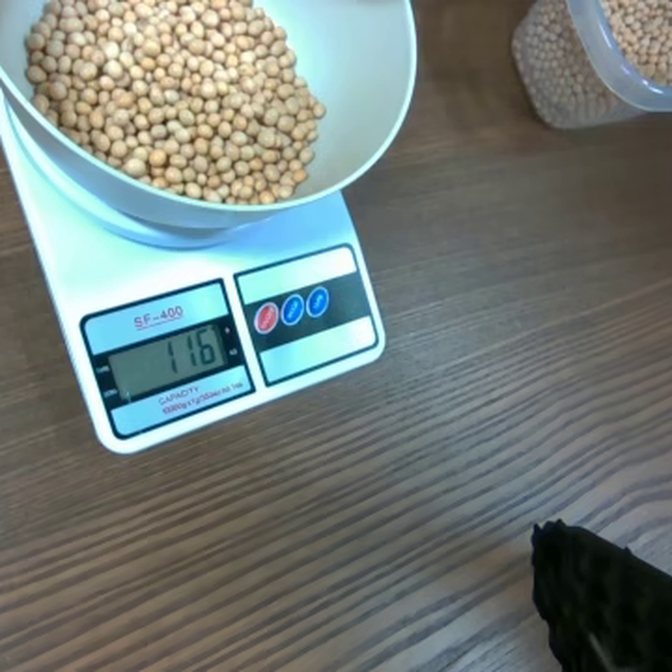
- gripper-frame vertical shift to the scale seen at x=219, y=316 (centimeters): down 4.2
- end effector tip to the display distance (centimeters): 18.0
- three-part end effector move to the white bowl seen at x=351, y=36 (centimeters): right 3.6 / up 7.4 / forward 22.5
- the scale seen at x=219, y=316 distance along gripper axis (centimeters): 18.4
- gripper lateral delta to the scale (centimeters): left 2.3
